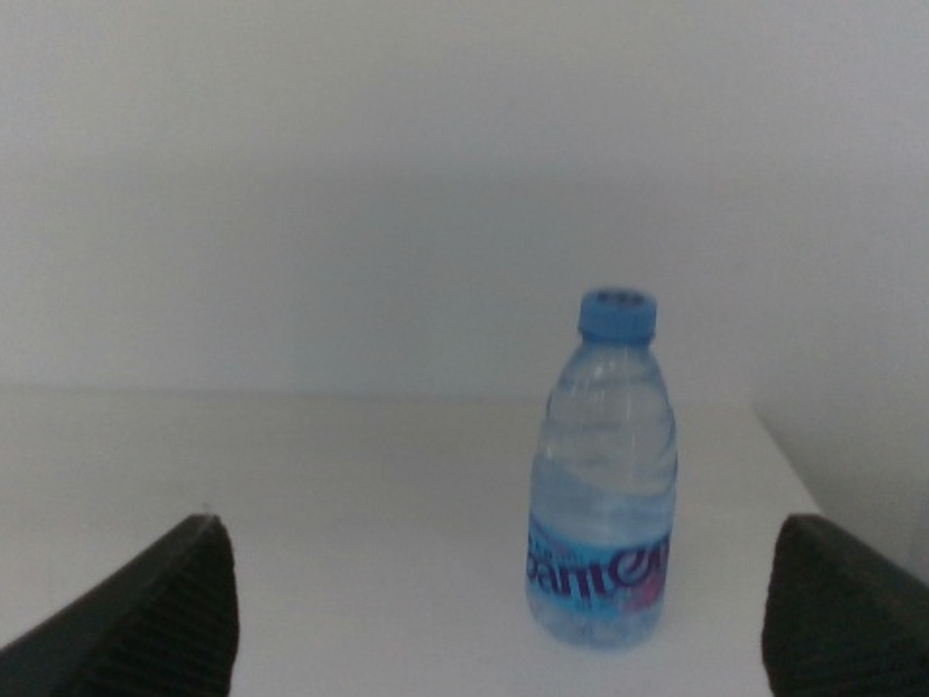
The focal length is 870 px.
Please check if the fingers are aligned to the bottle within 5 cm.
no

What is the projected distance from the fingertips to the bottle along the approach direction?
23.2 cm

